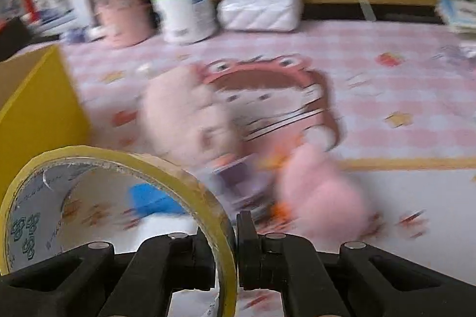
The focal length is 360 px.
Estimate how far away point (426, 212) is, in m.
0.263
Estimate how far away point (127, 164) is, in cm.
10.2
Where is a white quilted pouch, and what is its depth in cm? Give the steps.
Pixel: (272, 6)
Edge pixels: (219, 5), (301, 7)
Apparent size = sqrt((301 - 219)^2 + (7 - 5)^2) = 82 px
Real size: about 13.2 cm
Depth = focal length * real size / apparent size = 360 * 13.2 / 82 = 58.0 cm
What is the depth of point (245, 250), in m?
0.095
